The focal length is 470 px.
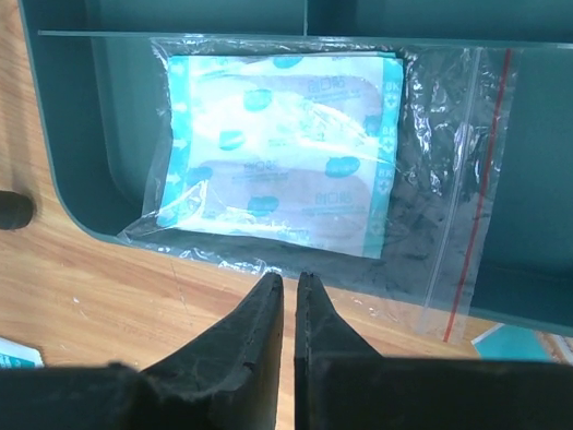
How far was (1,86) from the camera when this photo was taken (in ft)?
0.735

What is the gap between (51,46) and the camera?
17.7 cm

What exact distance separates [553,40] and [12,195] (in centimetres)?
23.8

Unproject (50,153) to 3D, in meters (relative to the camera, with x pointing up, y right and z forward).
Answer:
(0.024, -0.092, 0.186)

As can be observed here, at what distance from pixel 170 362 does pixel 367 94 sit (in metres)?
0.107

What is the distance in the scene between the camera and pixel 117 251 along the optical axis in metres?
0.232

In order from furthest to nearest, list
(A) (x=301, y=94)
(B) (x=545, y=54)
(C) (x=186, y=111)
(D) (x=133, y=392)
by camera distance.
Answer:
1. (C) (x=186, y=111)
2. (A) (x=301, y=94)
3. (B) (x=545, y=54)
4. (D) (x=133, y=392)

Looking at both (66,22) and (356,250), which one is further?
(66,22)

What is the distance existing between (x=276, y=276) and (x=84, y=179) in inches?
4.12

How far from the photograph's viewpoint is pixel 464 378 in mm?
32

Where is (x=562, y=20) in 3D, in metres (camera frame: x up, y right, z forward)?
(0.054, 0.077, 0.128)

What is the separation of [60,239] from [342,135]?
16.5cm

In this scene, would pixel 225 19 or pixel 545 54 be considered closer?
pixel 545 54

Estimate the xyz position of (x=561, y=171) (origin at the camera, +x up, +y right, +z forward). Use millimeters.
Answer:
(13, 85, 140)

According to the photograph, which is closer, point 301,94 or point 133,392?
point 133,392

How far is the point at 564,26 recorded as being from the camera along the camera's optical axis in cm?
12.8

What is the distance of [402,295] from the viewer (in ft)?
0.480

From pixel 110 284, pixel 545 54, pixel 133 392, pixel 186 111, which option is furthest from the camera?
pixel 110 284

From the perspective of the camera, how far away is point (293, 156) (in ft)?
0.547

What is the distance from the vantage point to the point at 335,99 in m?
0.156

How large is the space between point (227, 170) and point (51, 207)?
11.4cm

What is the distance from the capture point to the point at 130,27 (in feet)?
0.601

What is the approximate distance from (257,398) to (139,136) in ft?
0.458
